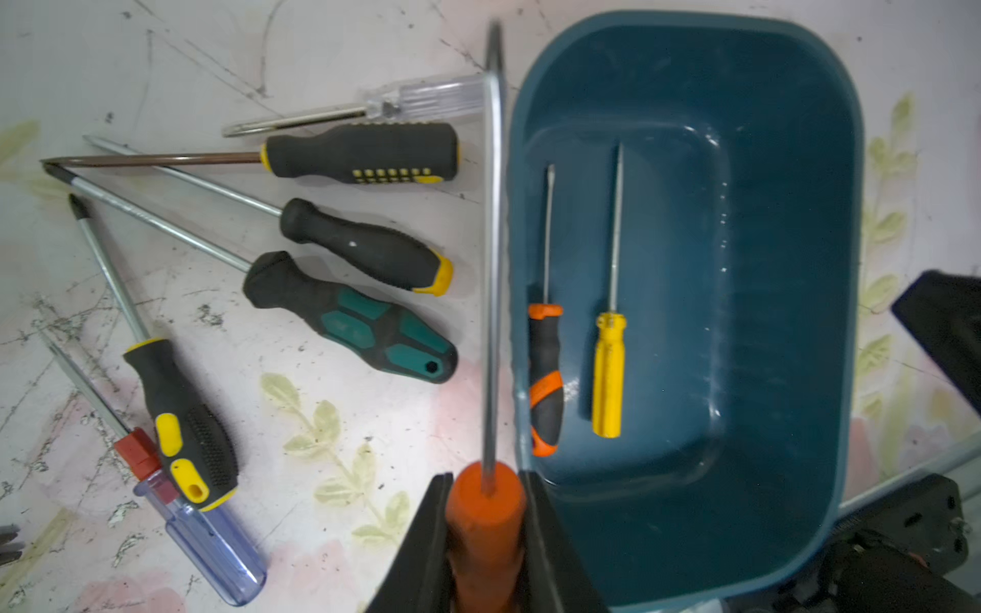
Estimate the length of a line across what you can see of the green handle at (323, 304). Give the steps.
Real span ≈ 10.6 cm
Edges: (250, 268), (454, 370)
Span in pixels = √((454 - 250)² + (370 - 268)²) = 228 px
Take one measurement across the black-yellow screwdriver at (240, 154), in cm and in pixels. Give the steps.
Real span ≈ 17.7 cm
Edges: (93, 155), (459, 153)
Span in pixels = √((459 - 93)² + (155 - 153)²) = 366 px
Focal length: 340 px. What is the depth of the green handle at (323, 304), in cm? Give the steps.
Depth = focal length × real span / span in pixels = 340 × 10.6 / 228 = 15.8 cm
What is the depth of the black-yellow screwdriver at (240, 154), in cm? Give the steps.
Depth = focal length × real span / span in pixels = 340 × 17.7 / 366 = 16.4 cm
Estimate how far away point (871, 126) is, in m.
0.23
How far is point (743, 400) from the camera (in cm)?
21.8
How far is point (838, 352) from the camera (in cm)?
17.5
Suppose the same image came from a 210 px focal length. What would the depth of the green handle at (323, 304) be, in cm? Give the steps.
Depth = focal length × real span / span in pixels = 210 × 10.6 / 228 = 9.8 cm
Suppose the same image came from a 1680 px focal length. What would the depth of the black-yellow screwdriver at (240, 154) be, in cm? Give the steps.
Depth = focal length × real span / span in pixels = 1680 × 17.7 / 366 = 81.2 cm
